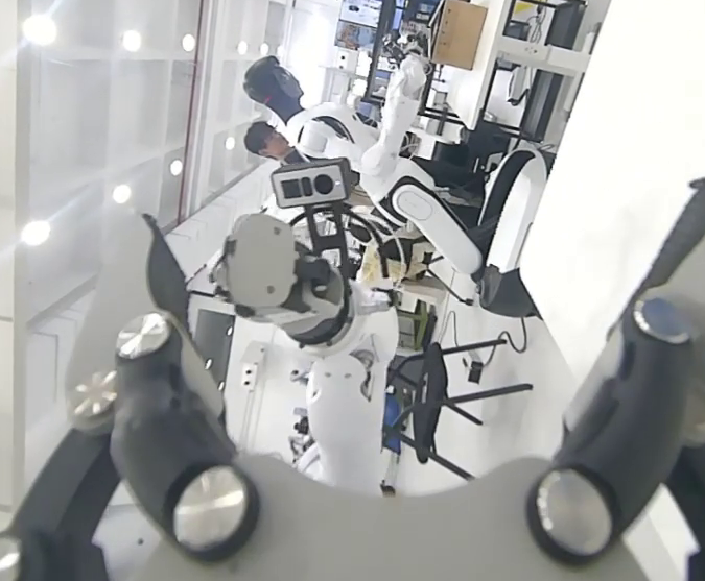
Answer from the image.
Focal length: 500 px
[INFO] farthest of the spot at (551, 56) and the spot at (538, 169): The spot at (538, 169)
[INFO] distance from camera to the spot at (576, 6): 1.85 meters
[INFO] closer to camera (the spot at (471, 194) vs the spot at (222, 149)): The spot at (471, 194)
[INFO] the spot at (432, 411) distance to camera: 2.45 meters
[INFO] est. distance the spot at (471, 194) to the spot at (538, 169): 1.25 meters
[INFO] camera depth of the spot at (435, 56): 1.54 meters
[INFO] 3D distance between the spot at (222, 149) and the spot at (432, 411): 4.74 meters
